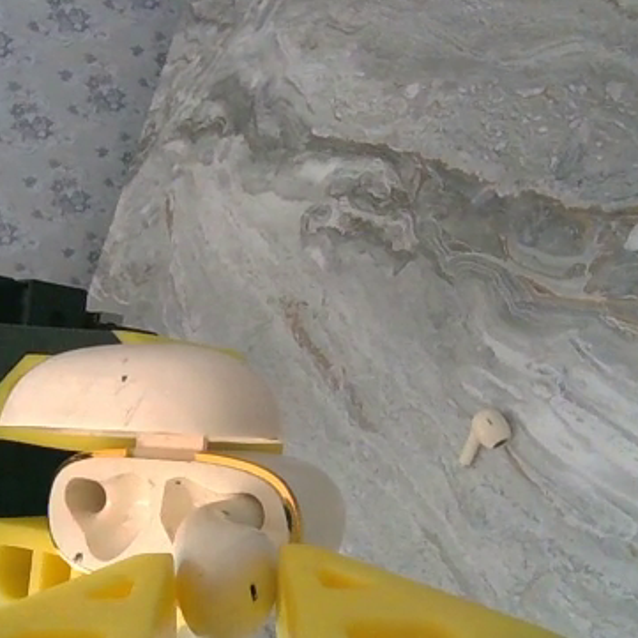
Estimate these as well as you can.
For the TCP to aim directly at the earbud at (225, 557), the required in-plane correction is 0.000 m to the left and 0.006 m up.
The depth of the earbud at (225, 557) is 0.089 m.
